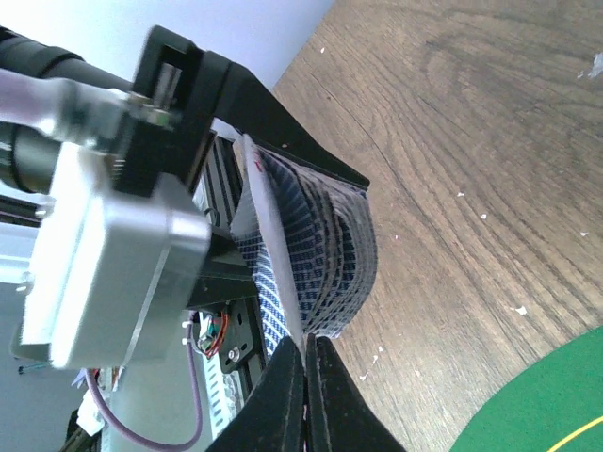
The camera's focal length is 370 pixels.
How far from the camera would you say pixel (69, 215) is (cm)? roughly 7.3 cm
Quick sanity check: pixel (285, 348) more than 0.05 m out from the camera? yes
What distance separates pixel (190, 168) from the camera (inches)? roughly 5.1 in
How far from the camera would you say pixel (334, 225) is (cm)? roughly 11.3 cm
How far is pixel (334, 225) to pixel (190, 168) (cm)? roughly 5.6 cm
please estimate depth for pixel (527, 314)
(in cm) roughly 22.4 cm
